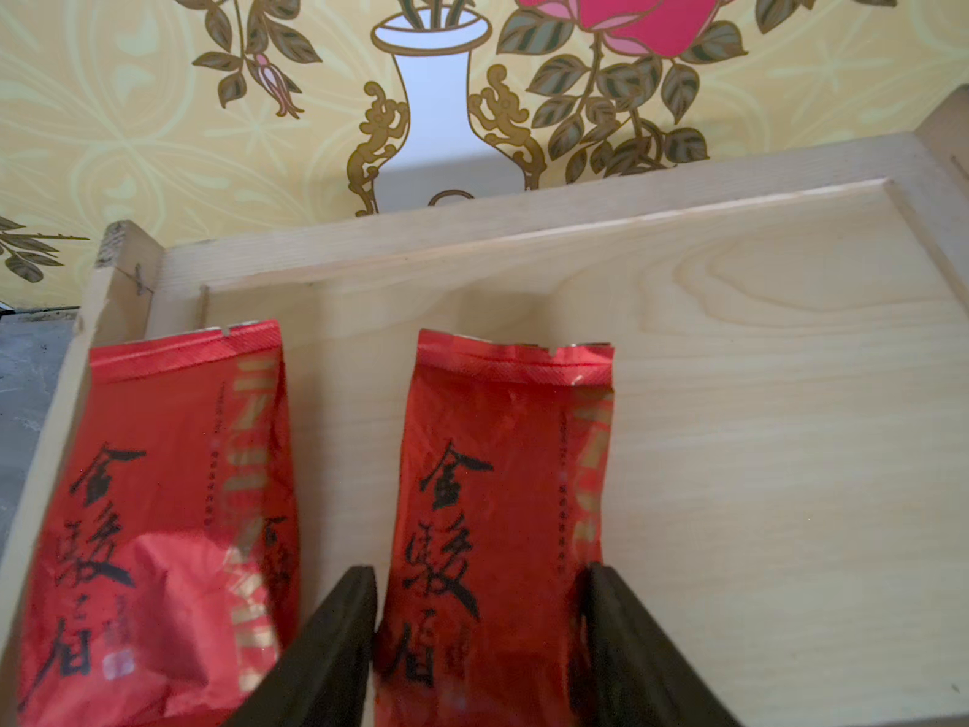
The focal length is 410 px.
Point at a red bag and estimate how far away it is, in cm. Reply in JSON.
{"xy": [479, 645], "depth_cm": 7.4}
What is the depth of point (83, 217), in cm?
34.0
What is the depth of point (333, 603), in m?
0.079
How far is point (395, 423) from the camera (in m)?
0.132
